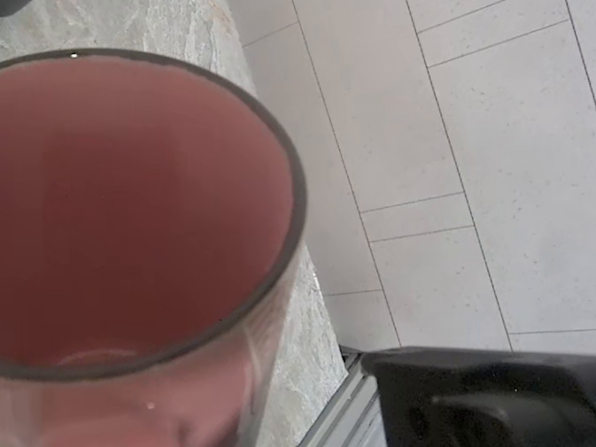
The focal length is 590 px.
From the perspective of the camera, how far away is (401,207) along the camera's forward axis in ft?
2.585

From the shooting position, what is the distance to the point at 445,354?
0.456 ft

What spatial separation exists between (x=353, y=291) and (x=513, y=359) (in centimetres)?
73.1

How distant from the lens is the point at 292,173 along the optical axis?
0.363ft

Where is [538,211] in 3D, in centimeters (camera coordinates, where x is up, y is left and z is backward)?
(1.6, -24.0, -73.4)

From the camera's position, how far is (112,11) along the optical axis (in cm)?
52.4

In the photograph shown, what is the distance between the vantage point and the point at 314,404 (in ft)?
2.385

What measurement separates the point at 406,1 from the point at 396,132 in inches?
5.54

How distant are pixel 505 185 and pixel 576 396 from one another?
0.653m

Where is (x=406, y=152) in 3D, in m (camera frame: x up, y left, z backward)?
(0.080, -0.116, -0.763)

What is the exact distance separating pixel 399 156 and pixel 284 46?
0.189m

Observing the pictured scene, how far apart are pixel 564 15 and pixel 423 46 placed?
128 millimetres

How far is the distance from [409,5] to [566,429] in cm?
65.9

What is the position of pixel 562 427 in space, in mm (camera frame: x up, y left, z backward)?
(-27, -36, -104)

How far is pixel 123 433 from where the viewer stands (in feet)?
0.262

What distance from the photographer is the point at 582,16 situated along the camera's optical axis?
660mm

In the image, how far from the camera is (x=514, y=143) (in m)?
0.720

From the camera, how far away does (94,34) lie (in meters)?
0.499
